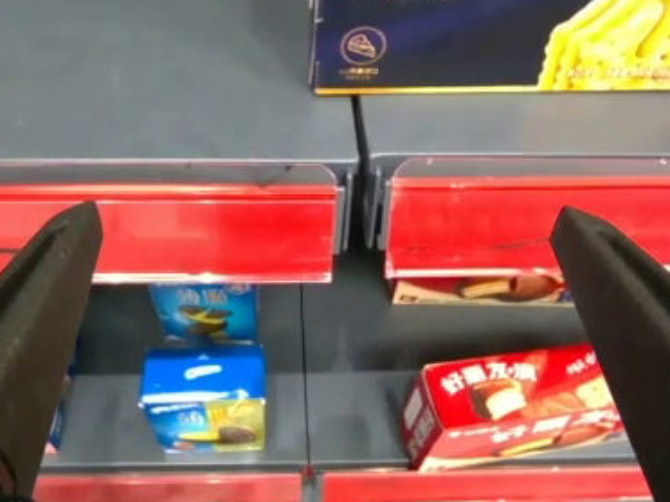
### Relative to the camera, is the spot at pixel x=11, y=123 farther off than the spot at pixel x=548, y=416? (Y/N)
N.

### Determine whether the spot at pixel x=564, y=457 is positioned at a distance of less than 13 inches from the camera. (Y/N)
N.

### what's the gap in depth from the spot at pixel x=26, y=409 to the spot at pixel x=258, y=492
Give it in inches. A rough figure will do.
19 inches.

### i need the depth for the spot at pixel x=249, y=380
Give it in inches. A rough figure will do.
19 inches.

### How much distance separates the camera from the spot at pixel x=280, y=312 (inches)? A rough figure will do.
26 inches.

### What's the distance between the spot at pixel x=564, y=457 and the spot at pixel x=249, y=380 (inches)? A rough figure will do.
13 inches.

